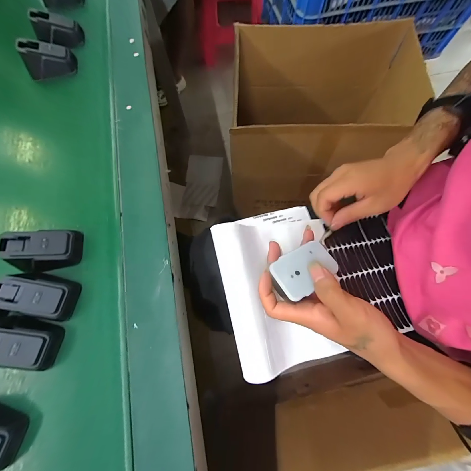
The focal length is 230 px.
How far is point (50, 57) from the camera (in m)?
0.33
